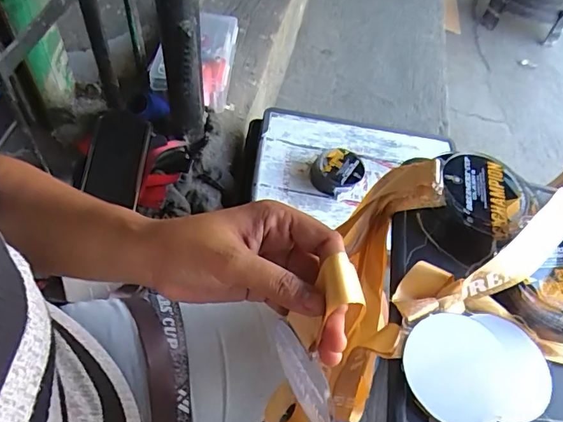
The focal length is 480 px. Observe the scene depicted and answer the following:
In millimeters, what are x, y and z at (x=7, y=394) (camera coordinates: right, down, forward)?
(-123, 82, 215)

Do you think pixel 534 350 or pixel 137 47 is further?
pixel 137 47

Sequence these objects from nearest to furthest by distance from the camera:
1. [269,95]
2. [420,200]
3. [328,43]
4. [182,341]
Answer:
[420,200], [182,341], [269,95], [328,43]

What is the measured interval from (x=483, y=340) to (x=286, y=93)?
3.422 feet

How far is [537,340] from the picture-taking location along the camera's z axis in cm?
34.4

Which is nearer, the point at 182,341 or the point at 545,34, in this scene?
the point at 182,341

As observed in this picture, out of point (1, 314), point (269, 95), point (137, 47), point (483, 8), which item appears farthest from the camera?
point (483, 8)

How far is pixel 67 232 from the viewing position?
0.328m

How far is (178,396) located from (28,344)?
28.4 centimetres

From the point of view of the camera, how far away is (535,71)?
1.745 meters

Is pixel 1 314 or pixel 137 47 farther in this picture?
pixel 137 47

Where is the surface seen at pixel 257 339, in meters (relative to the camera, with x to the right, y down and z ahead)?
(-0.027, 0.143, 0.535)

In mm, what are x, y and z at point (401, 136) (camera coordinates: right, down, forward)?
(220, -137, 878)

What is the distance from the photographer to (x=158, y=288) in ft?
0.974

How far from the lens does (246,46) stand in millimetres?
1074

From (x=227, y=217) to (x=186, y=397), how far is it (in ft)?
0.920

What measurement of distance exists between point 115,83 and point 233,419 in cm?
55.7

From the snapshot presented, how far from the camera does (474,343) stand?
0.331m

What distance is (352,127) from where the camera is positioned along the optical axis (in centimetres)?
87.3

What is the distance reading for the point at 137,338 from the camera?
0.496 meters

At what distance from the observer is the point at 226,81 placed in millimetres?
894

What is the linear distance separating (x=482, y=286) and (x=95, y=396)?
0.930ft

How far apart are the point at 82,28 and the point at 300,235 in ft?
3.088
